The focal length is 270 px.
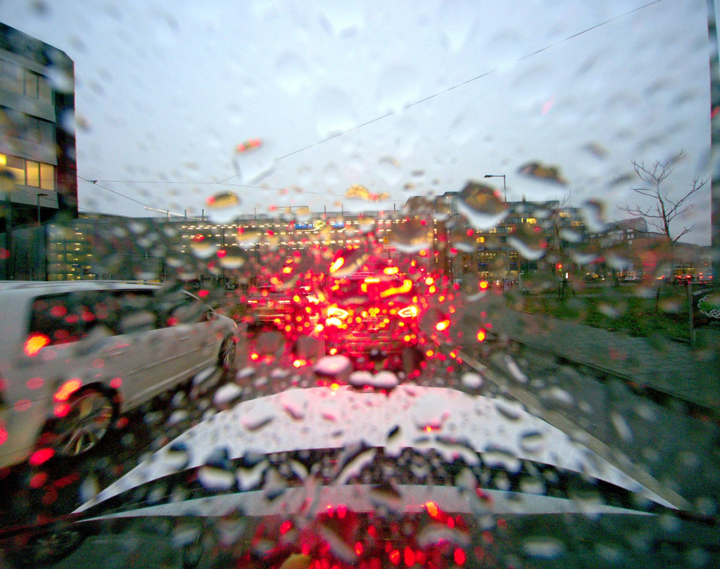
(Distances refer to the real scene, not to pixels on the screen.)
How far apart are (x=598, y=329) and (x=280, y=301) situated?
976 centimetres

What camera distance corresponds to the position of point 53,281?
261 centimetres

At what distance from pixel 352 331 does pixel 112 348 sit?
310 cm

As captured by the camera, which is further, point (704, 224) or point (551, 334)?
point (551, 334)

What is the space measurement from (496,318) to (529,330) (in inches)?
93.6

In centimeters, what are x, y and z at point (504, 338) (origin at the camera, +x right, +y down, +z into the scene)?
(380, 150, 732)

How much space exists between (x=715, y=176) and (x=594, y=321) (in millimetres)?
4270

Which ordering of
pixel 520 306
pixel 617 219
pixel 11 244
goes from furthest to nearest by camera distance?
pixel 11 244
pixel 520 306
pixel 617 219

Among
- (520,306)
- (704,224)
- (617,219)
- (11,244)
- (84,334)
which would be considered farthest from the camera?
(11,244)

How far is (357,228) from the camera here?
27010 millimetres

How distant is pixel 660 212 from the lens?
848 centimetres

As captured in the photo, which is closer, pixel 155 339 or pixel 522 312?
pixel 155 339

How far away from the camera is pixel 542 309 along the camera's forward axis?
1147 cm

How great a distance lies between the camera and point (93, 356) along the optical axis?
100 inches

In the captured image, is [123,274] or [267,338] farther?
[267,338]

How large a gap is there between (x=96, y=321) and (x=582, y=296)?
21.6 m

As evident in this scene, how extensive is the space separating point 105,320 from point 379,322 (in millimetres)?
3563

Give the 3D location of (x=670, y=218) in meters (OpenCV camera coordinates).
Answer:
(9.70, -2.01, 8.54)

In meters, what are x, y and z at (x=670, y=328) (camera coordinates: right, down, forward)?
(7.61, 1.12, 6.71)

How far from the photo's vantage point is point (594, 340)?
20.2ft

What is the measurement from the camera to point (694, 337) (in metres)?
5.74

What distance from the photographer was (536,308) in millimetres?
12270

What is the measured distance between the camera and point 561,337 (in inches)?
262
